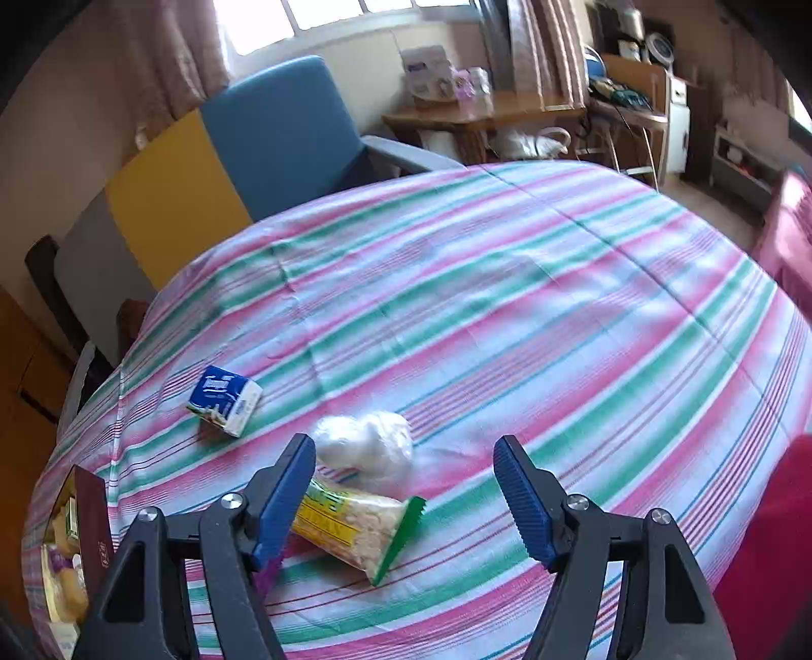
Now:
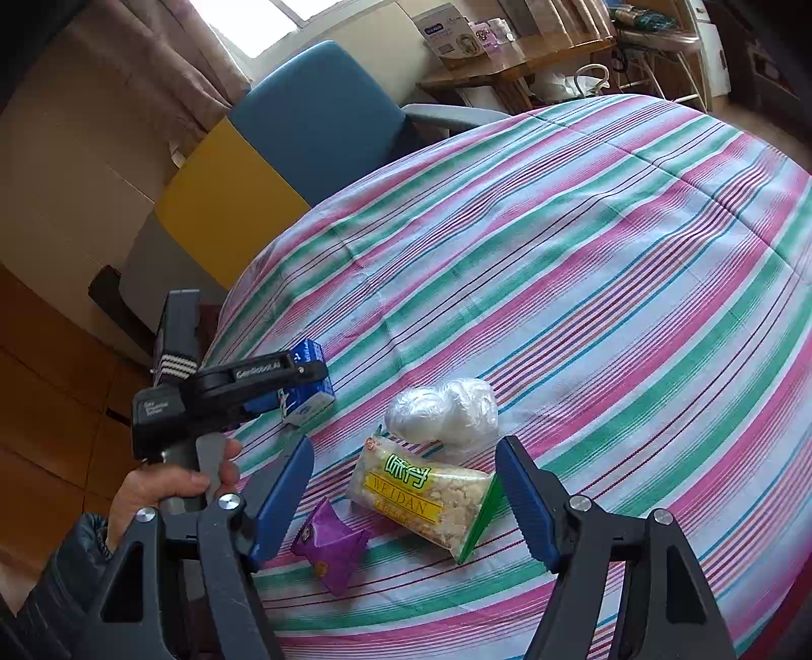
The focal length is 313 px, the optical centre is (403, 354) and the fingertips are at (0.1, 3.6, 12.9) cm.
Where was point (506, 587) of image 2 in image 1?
[422, 608]
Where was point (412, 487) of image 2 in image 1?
[329, 510]
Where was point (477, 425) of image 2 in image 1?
[393, 456]
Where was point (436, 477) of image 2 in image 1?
[352, 502]
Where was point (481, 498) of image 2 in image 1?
[395, 524]
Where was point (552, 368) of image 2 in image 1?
[466, 410]
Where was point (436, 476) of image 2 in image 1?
[351, 501]
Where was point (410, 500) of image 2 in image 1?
[326, 522]
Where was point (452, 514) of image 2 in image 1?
[368, 537]
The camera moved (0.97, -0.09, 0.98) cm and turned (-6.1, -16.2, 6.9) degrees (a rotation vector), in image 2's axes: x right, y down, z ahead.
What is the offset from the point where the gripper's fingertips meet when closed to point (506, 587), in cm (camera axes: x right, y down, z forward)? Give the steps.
Same point in image 1: (422, 608)
Lens distortion: too large to triangulate
Depth ≈ 13.2 cm
Right of the camera ≈ 5.8 cm
Down from the camera ≈ 13.0 cm
From the fingertips = (right, down, depth) - fingertips = (5.8, 13.0, 13.2) - (0.1, 3.6, 12.9) = (5.7, 9.4, 0.3) cm
Between the fingers? no
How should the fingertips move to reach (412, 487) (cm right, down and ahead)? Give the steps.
Same point in image 1: (329, 510)
Lens distortion: too large to triangulate
Depth ≈ 17.0 cm
Right of the camera ≈ 0.5 cm
Down from the camera ≈ 7.7 cm
From the fingertips = (right, down, depth) - fingertips = (0.5, 7.7, 17.0) - (0.1, 3.6, 12.9) = (0.4, 4.1, 4.1) cm
Between the fingers? no
